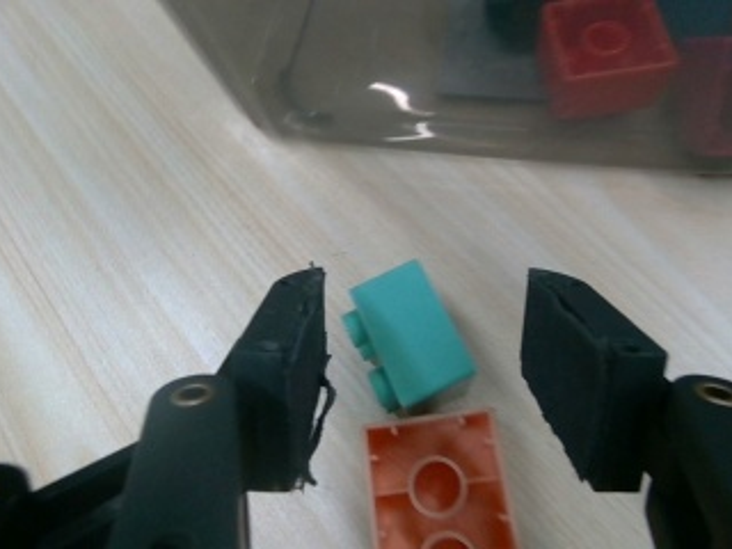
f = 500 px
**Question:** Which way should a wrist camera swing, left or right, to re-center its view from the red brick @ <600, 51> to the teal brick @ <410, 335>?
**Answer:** left

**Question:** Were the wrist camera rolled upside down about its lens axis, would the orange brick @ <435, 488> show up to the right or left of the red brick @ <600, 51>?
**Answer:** right

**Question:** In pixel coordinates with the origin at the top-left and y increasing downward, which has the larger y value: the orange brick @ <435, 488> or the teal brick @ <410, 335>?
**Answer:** the orange brick

